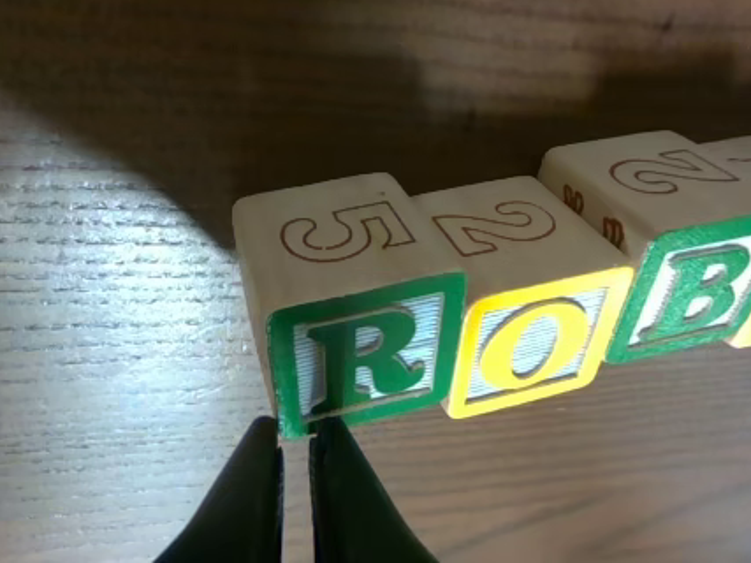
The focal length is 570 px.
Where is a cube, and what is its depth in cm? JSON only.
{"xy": [352, 275], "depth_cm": 7.9}
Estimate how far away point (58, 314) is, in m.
0.106
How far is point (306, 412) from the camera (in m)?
0.087
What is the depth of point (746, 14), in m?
0.104
